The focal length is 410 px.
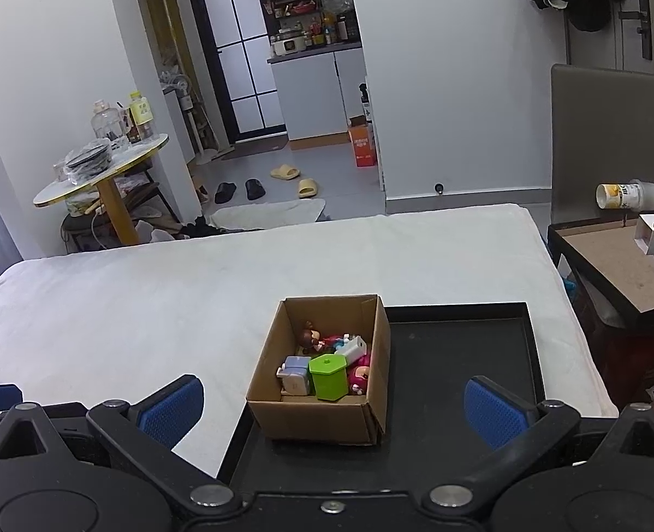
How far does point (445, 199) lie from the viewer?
5.987 ft

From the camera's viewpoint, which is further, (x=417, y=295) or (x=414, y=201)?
(x=414, y=201)

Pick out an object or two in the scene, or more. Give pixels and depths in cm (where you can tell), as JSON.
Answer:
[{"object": "black tray", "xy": [463, 373]}, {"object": "green hexagonal container", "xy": [330, 376], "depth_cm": 51.4}, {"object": "open cardboard box", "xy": [316, 420], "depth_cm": 44.4}]

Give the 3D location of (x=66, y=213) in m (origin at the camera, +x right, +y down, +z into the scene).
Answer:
(-1.299, -0.271, 1.734)

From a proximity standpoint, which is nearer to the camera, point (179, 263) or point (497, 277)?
point (497, 277)

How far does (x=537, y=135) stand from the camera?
1.575m

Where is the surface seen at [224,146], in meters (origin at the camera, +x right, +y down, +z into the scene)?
(-0.903, -1.062, 3.429)

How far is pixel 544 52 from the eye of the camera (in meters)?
1.354

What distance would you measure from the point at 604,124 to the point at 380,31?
1.049m

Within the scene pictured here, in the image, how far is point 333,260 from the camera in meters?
0.848

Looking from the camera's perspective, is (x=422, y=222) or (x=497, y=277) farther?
(x=422, y=222)

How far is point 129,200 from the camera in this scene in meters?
1.667

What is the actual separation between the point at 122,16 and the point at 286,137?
1827mm

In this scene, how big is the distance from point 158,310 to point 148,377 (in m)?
0.201

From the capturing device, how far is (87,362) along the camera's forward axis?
0.736 metres

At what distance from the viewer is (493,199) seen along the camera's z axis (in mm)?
1765

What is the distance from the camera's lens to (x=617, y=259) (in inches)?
26.75

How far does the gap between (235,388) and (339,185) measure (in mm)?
1788
